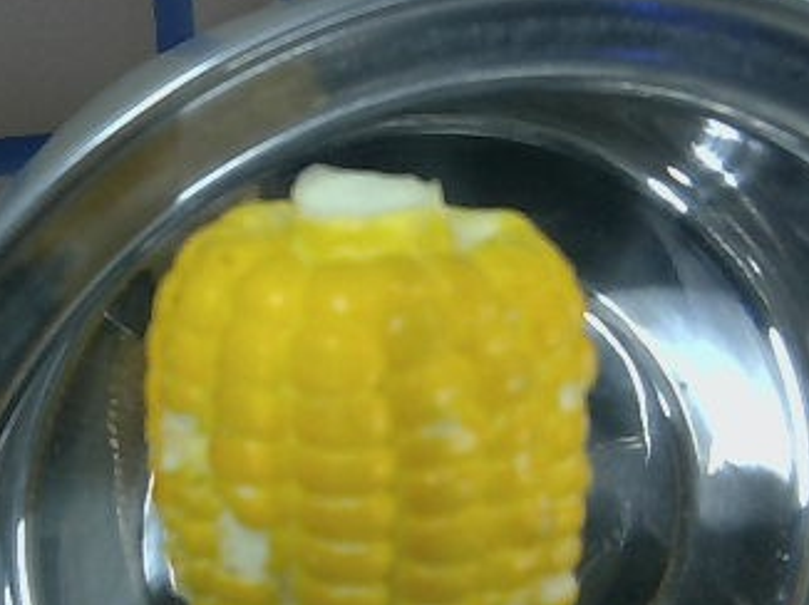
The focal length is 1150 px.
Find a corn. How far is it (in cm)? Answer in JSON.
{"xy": [370, 353], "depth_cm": 11.8}
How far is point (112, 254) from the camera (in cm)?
16.7
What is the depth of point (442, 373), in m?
0.119
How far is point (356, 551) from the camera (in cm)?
12.2
